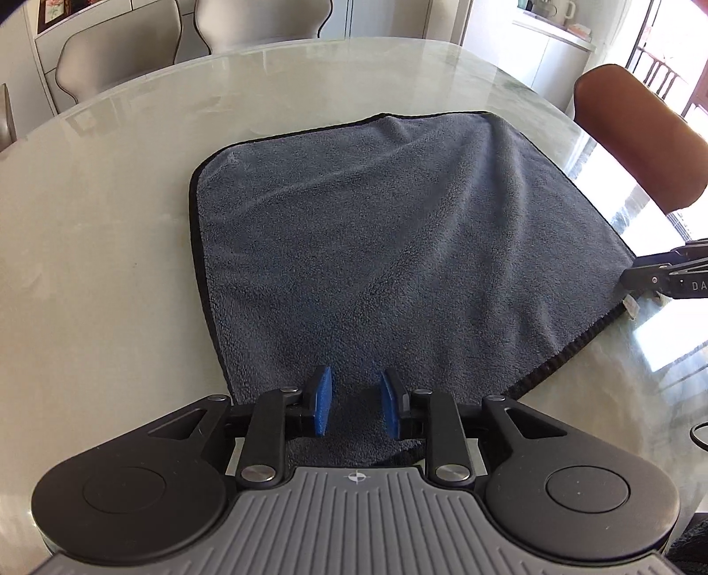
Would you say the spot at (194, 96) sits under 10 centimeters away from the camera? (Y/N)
N

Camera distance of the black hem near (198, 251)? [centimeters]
20.7 centimeters

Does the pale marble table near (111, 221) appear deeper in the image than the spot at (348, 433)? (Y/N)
Y

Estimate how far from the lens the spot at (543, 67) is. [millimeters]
1351 millimeters

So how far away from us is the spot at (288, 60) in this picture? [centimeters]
42.0 centimeters

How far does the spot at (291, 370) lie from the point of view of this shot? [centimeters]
17.0 centimeters

